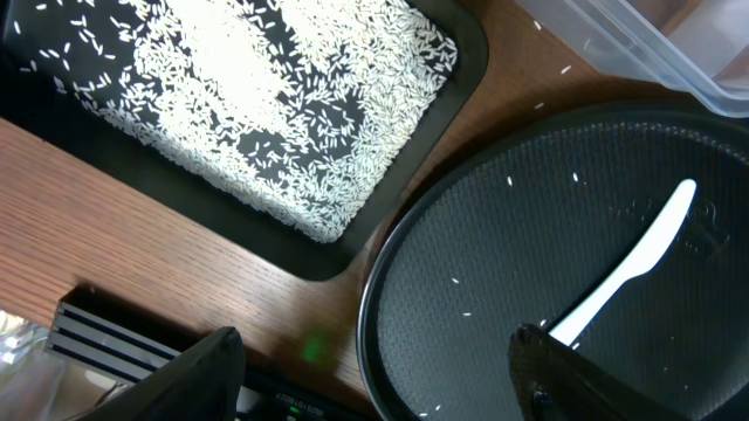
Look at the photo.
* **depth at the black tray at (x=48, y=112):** 24.1 cm
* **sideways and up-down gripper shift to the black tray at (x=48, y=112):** 21.0 cm to the left / 2.3 cm up
